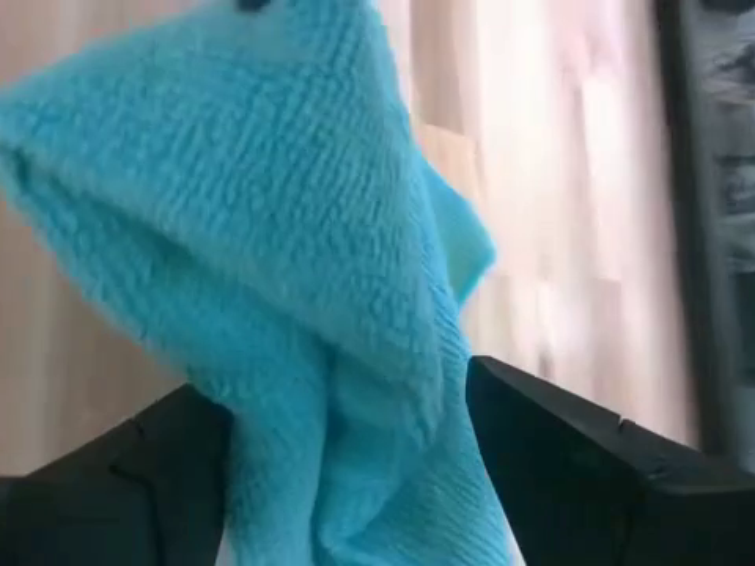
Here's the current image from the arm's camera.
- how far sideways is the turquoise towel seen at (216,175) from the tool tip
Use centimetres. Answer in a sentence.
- The side offset from the fingertips to the turquoise towel works out to 2.2 cm to the left.
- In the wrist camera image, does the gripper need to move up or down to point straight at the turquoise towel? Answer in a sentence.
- To aim directly at the turquoise towel, the end effector must shift, in its own camera frame, up.
